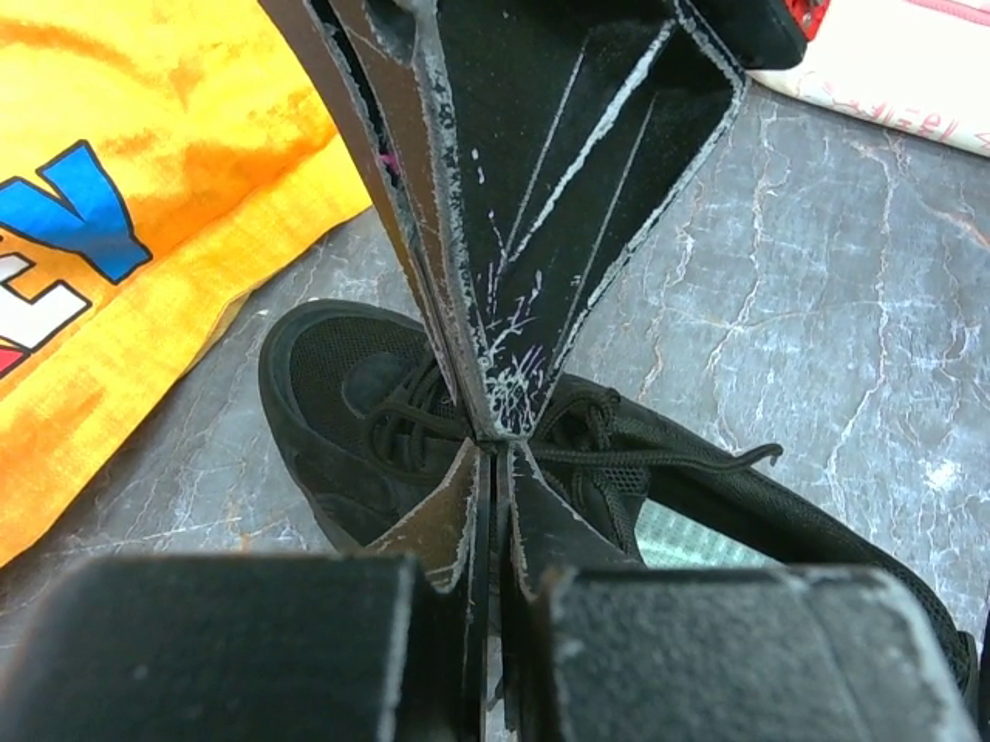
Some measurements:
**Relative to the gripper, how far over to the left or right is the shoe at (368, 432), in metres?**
0.048 to the left

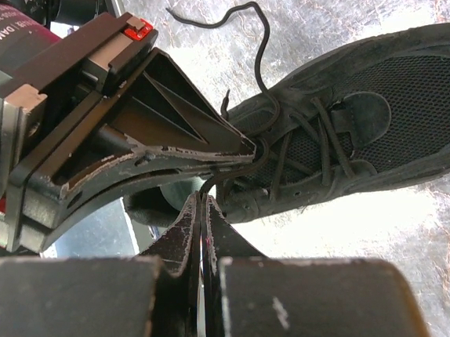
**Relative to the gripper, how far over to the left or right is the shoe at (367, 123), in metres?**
0.088 to the right

